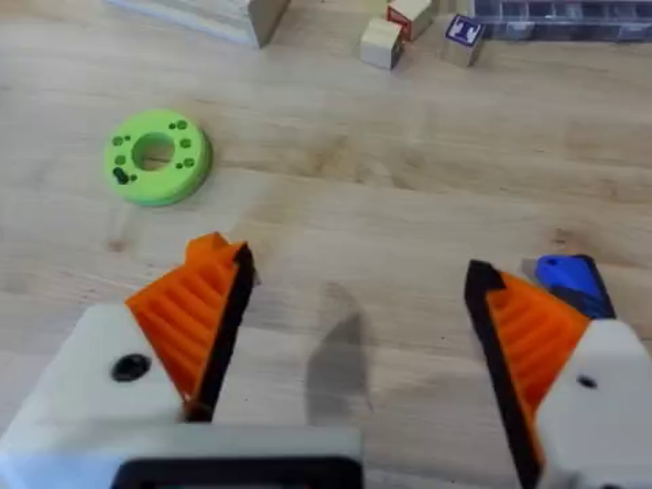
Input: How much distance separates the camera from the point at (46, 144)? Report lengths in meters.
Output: around 0.472 m
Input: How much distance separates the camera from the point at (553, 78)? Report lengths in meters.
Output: around 0.449 m
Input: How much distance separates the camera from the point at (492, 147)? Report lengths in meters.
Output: around 0.433 m
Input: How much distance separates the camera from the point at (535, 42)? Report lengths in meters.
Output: around 0.461 m
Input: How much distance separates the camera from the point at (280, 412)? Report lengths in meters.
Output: around 0.383 m
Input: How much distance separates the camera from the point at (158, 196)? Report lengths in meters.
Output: around 0.425 m
